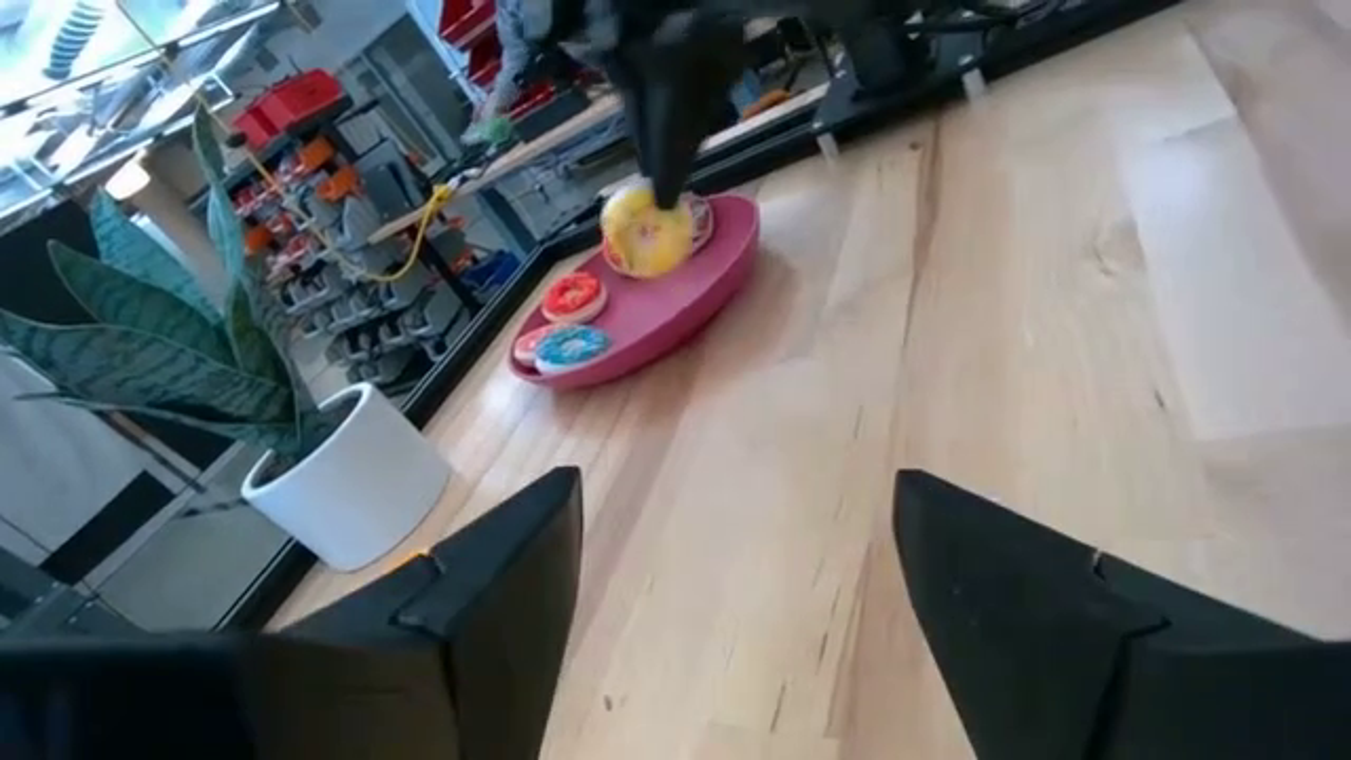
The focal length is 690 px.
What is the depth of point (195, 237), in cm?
383.1
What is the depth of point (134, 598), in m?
2.938
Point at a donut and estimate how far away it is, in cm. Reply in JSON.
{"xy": [647, 233], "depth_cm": 48.7}
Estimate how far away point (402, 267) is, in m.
2.707
